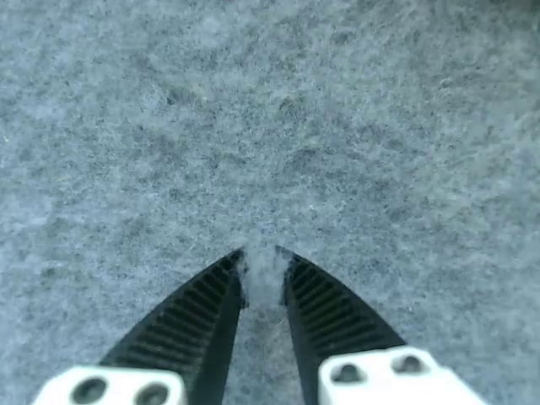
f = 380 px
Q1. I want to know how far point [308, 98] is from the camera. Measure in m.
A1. Around 0.137m.

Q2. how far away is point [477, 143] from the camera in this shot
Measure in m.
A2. Around 0.133m.

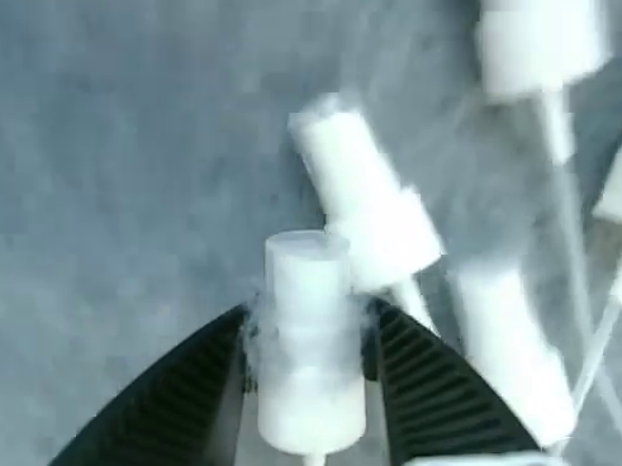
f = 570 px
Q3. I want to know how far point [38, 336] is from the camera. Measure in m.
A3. Around 0.150m.

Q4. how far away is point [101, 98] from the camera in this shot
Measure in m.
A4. Around 0.137m.

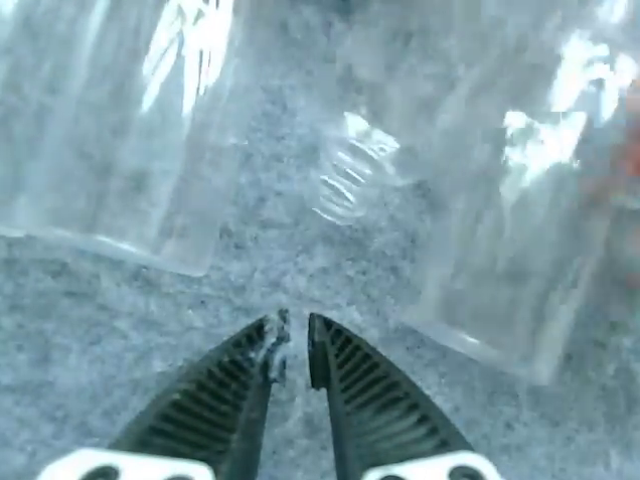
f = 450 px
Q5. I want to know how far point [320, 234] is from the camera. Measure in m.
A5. Around 0.135m.

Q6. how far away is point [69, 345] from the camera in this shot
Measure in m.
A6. Around 0.123m.

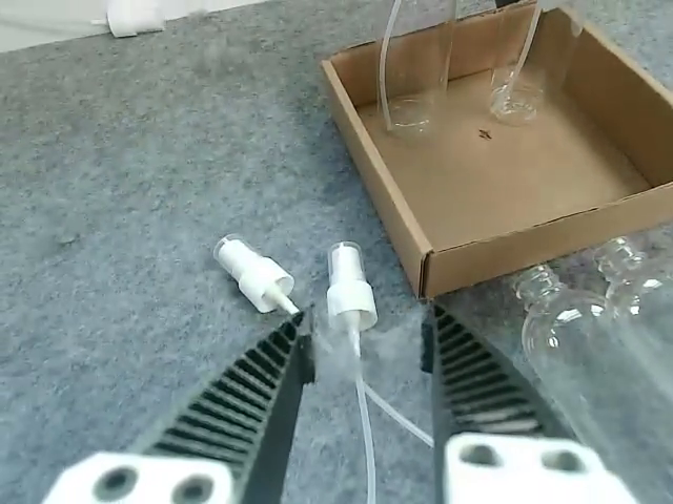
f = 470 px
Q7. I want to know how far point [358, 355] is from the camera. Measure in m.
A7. Around 0.223m.

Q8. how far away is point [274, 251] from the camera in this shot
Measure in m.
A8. Around 0.260m.

